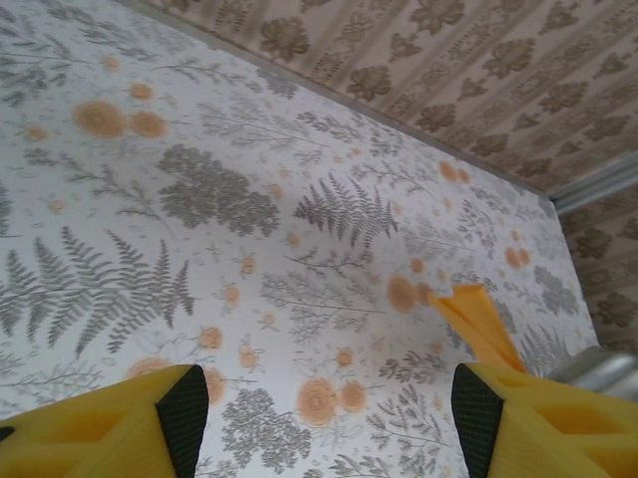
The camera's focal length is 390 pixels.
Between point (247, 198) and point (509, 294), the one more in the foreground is point (247, 198).
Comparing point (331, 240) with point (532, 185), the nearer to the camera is point (331, 240).
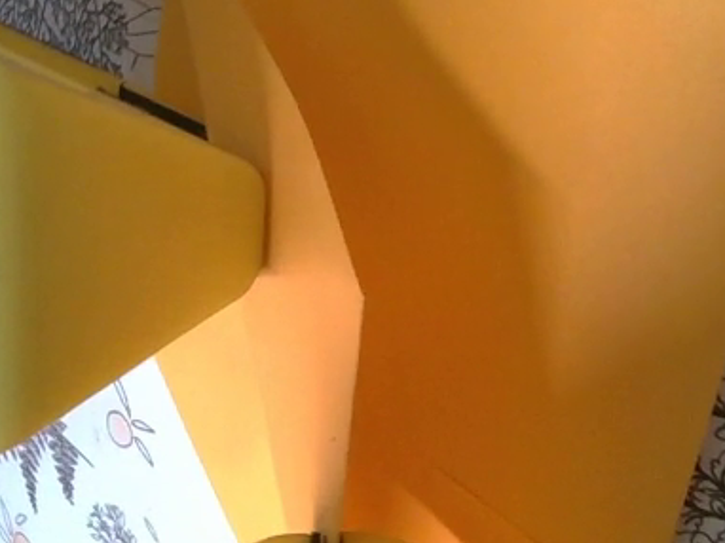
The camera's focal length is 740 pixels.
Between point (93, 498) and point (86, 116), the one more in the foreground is point (86, 116).
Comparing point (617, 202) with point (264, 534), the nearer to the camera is point (617, 202).
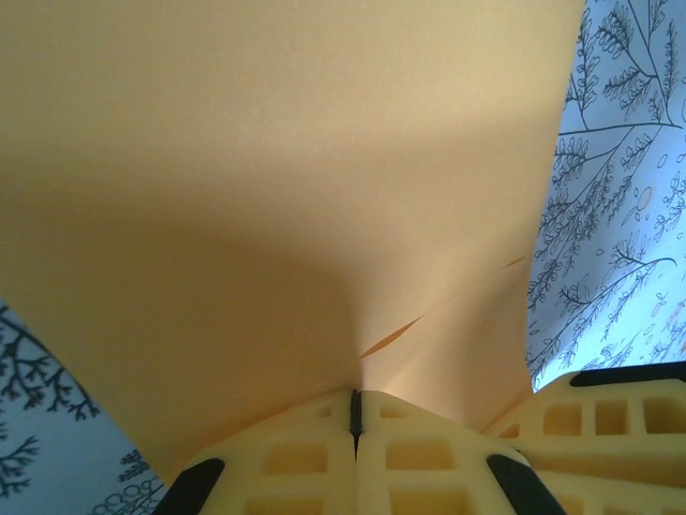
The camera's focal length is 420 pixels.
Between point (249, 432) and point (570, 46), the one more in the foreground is point (249, 432).
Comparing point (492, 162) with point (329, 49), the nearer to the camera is point (329, 49).
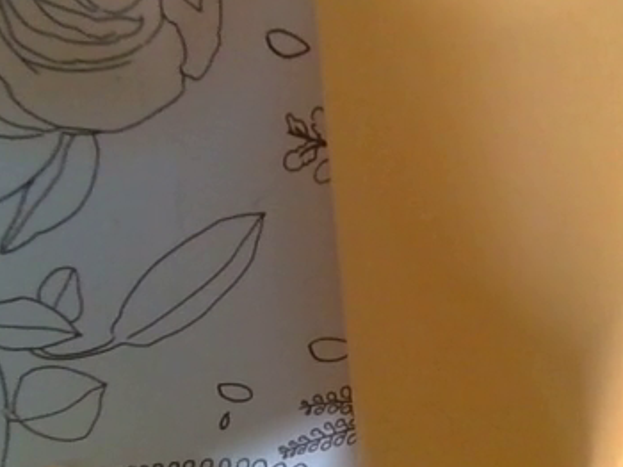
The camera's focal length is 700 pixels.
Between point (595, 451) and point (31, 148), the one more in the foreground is point (31, 148).
